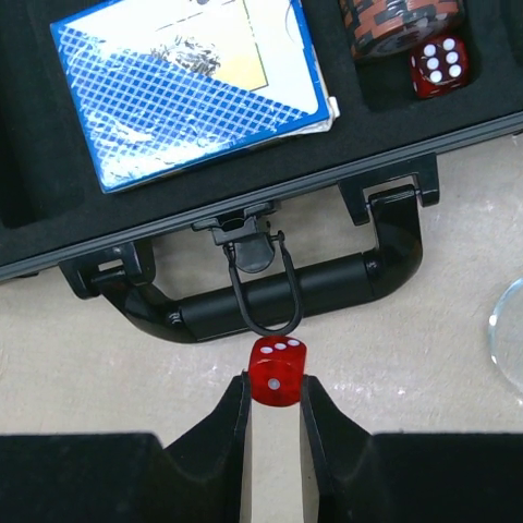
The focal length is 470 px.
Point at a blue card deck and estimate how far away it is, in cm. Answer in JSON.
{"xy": [185, 87], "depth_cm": 16.8}
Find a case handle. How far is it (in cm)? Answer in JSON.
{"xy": [250, 306], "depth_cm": 21.6}
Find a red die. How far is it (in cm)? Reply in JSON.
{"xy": [439, 64], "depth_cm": 16.8}
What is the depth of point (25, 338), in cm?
26.4
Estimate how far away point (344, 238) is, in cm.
22.7
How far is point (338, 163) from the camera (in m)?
0.17
